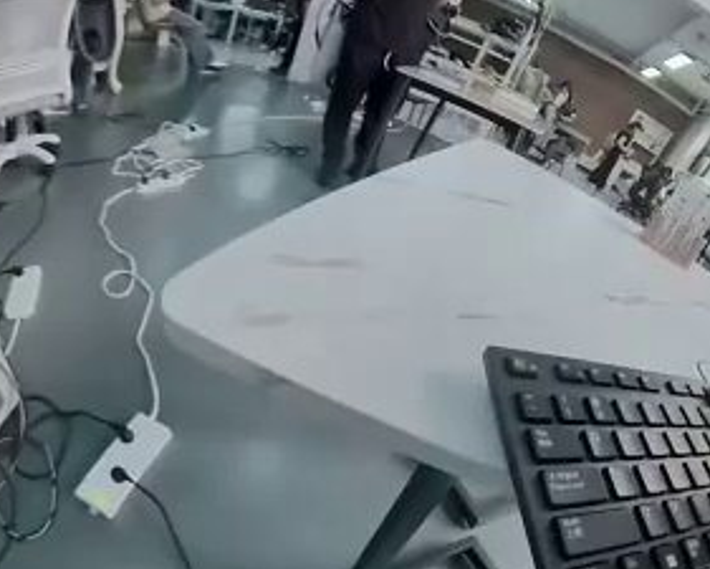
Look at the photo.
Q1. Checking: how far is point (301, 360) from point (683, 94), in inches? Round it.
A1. Straight line: 236 inches.

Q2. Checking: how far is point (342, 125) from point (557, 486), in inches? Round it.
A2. Straight line: 88 inches.

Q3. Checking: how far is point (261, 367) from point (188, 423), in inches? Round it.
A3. Straight line: 37 inches.

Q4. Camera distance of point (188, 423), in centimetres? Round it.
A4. The depth is 96 centimetres.

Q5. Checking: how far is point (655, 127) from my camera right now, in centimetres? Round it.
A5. Point (655, 127) sits about 388 centimetres away.

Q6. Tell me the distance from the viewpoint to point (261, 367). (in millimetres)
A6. About 164 millimetres from the camera.

